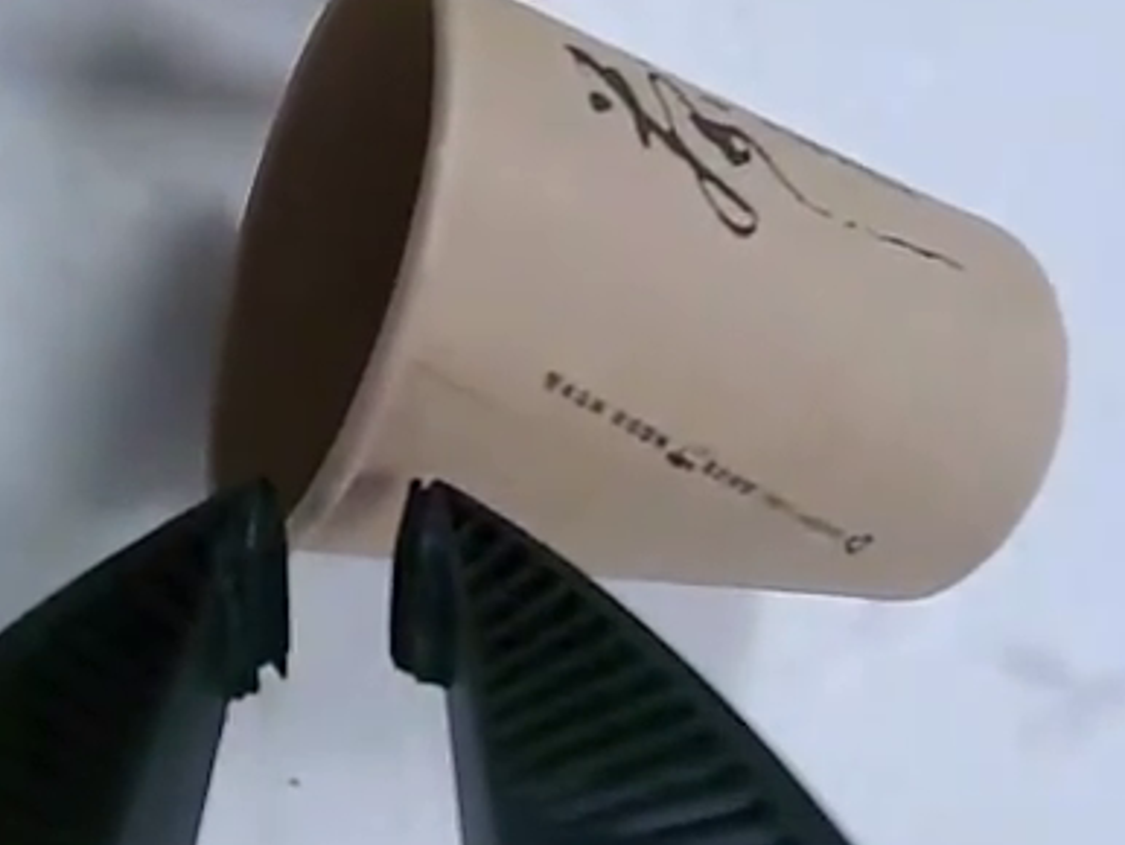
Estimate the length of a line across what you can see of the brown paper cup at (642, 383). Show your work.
Physical span ≈ 10.3 cm
Edge pixels: (255, 184), (984, 558)
Span in the image = √((984 − 255)² + (558 − 184)²) = 819 px
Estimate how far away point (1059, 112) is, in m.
0.235
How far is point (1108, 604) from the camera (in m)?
0.205
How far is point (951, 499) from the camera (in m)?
0.148
